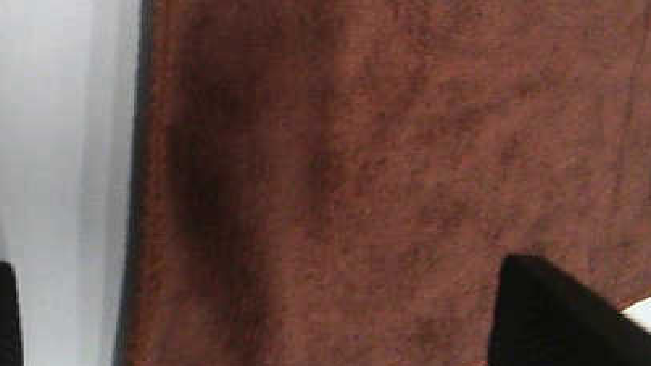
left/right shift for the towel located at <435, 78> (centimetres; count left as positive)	-4.5
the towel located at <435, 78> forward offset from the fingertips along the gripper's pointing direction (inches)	3.0
